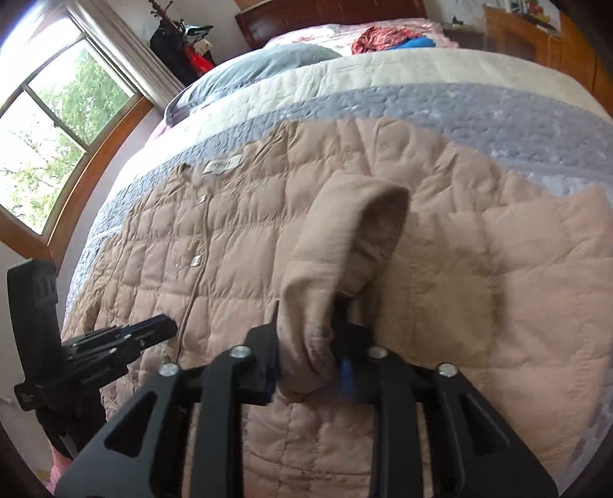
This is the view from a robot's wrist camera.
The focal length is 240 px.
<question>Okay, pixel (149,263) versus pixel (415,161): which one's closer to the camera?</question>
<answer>pixel (415,161)</answer>
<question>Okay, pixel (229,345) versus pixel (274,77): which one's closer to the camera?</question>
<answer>pixel (229,345)</answer>
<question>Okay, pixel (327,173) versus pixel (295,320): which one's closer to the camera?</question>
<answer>pixel (295,320)</answer>
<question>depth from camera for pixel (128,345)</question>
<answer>14.2 cm</answer>
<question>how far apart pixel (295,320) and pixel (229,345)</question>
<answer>10.9 cm</answer>
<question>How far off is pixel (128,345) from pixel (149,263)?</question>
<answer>15.1 cm</answer>
